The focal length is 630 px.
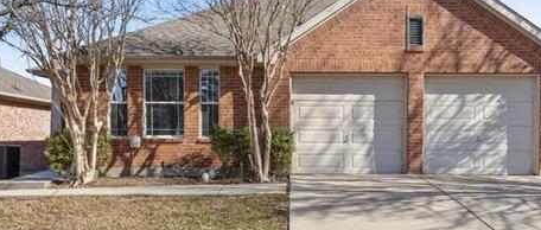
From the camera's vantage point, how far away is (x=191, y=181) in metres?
13.0

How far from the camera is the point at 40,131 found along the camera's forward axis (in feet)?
89.8

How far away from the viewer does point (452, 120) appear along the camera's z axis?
13.5 m

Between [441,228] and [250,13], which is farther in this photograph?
[250,13]

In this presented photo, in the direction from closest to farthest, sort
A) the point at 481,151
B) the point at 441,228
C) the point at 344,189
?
the point at 441,228 < the point at 344,189 < the point at 481,151

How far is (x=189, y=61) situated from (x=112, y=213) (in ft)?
16.8

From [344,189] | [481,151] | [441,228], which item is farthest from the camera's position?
[481,151]

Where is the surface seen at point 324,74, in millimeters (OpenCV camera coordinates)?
(1152, -873, 13373)

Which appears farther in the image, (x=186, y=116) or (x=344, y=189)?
(x=186, y=116)

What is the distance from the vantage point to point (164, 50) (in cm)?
1379

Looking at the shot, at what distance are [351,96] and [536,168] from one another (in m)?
4.25

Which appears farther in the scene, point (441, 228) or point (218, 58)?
point (218, 58)

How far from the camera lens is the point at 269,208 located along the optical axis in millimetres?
9544

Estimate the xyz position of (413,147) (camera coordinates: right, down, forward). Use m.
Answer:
(3.03, 0.69, 13.29)

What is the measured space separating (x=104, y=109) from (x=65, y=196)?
2.84 m

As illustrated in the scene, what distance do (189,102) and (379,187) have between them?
15.8ft

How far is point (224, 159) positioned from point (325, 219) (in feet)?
17.2

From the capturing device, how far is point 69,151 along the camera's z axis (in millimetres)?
13267

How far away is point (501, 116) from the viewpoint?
13460 mm

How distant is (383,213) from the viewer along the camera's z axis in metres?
8.70

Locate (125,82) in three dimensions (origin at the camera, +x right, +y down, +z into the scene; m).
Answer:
(-3.19, -0.72, 13.98)

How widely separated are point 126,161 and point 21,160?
9421 mm

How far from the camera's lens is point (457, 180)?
12.3 meters
